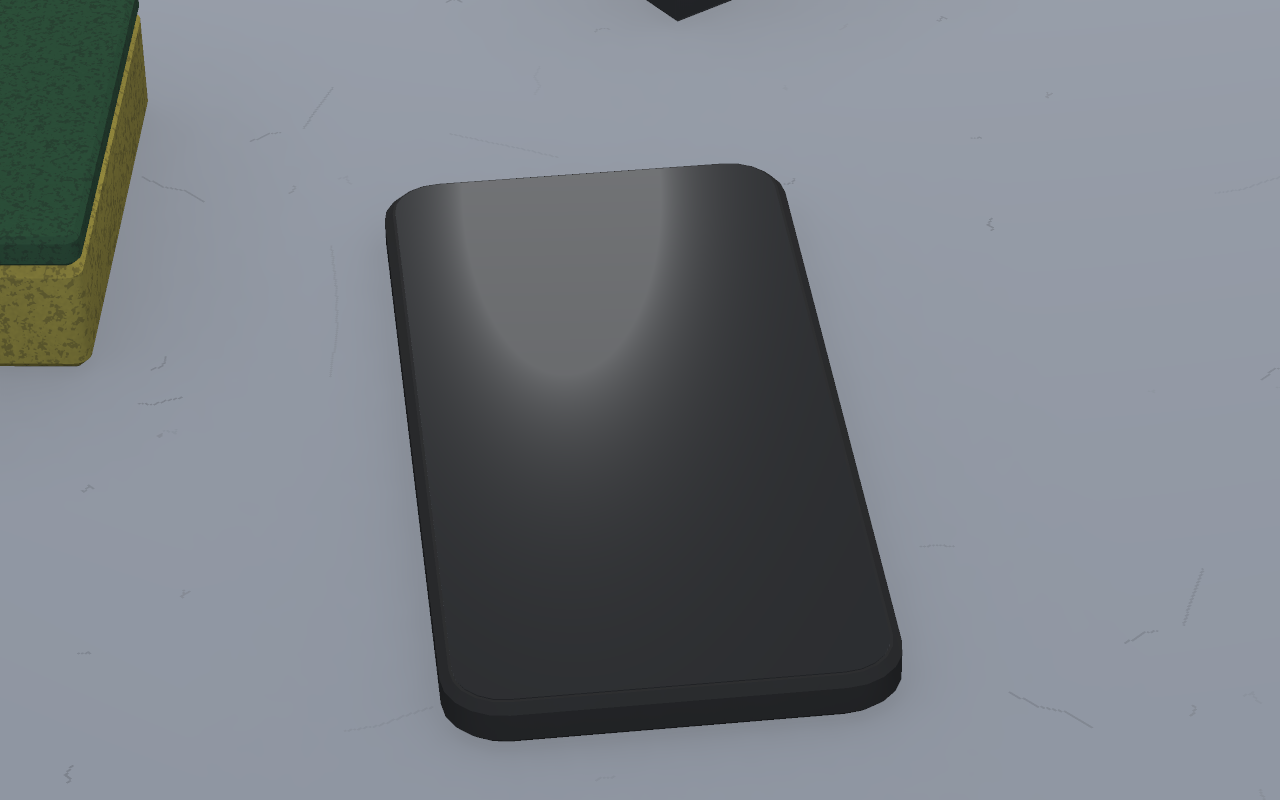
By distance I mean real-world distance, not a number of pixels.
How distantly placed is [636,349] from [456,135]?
90 millimetres

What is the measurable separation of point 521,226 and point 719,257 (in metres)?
0.037

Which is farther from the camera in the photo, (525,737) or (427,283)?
(427,283)

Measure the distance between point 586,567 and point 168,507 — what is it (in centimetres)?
7.6

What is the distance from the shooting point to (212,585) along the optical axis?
70.1cm

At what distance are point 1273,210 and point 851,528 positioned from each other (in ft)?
0.440

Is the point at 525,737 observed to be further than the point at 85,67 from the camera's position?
No

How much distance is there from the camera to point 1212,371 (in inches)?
29.41

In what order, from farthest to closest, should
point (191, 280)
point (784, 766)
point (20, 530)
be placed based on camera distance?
1. point (191, 280)
2. point (20, 530)
3. point (784, 766)

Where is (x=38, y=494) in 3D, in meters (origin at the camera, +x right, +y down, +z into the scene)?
(-0.102, 0.016, 0.722)

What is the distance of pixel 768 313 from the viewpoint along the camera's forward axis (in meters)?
0.748

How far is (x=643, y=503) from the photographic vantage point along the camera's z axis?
0.704 meters

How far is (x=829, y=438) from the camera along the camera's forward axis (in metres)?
0.718

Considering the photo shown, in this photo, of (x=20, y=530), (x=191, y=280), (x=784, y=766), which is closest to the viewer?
(x=784, y=766)

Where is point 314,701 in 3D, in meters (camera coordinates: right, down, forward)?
(-0.052, 0.048, 0.677)

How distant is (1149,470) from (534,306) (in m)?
0.112

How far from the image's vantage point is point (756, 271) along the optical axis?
759 mm

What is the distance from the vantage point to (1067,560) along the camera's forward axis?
70.4 cm

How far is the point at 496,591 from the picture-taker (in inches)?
27.00

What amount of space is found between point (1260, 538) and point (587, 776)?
125 mm

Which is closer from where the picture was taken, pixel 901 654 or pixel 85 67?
pixel 901 654

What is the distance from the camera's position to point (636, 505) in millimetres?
704

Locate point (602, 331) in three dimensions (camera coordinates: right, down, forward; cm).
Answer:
(-0.7, -1.2, 74.5)
